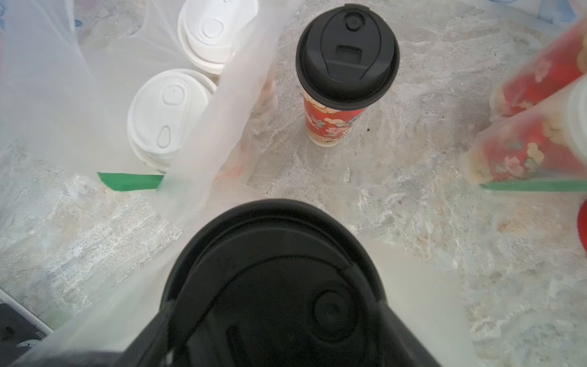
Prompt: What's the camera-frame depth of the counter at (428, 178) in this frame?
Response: 14.9 inches

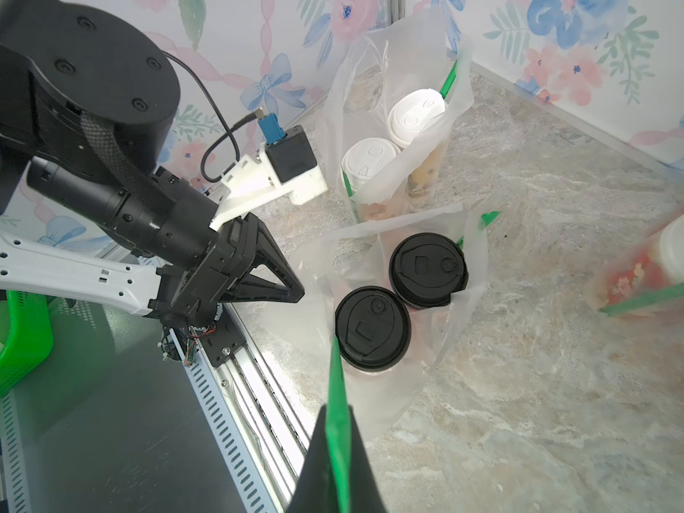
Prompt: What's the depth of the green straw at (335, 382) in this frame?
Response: 3.8 inches

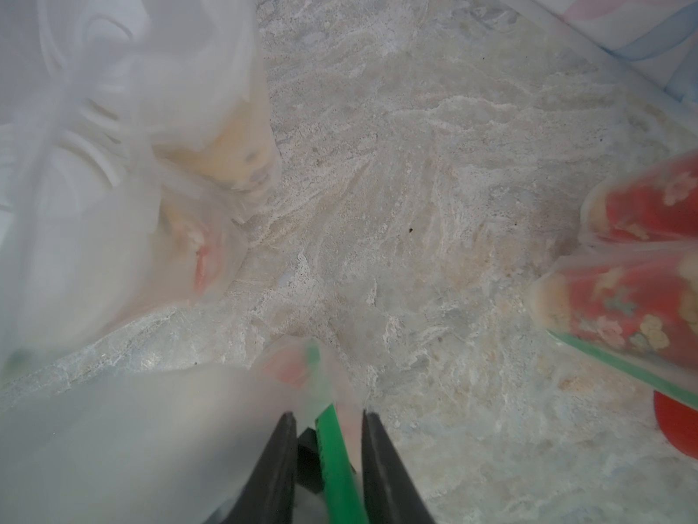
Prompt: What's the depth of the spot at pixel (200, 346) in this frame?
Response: 11.2 inches

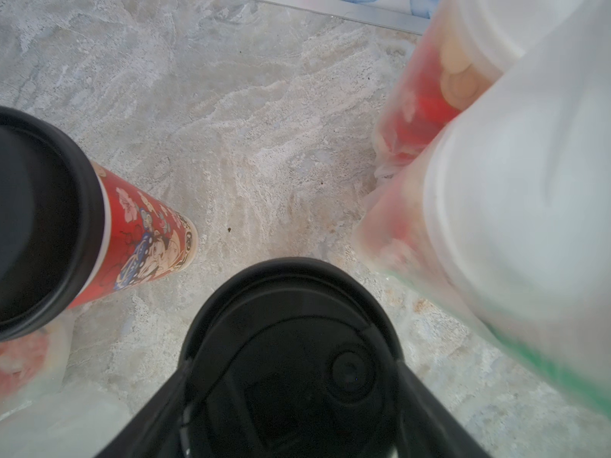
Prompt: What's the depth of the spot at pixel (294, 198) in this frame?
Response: 10.9 inches

